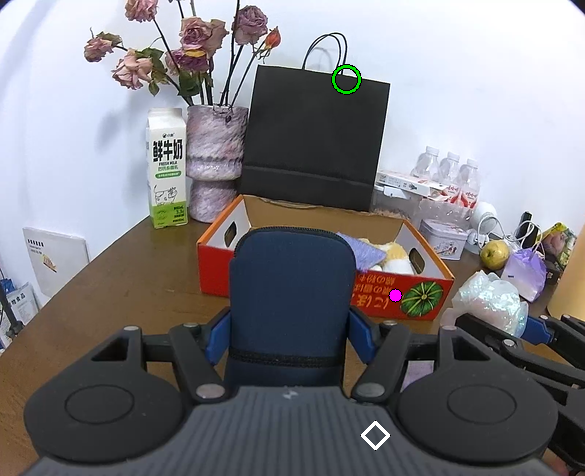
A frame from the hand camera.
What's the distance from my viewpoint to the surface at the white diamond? 1.7 inches.
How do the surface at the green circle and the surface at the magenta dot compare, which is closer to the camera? The surface at the magenta dot.
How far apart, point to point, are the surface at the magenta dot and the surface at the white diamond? 11.5 inches.
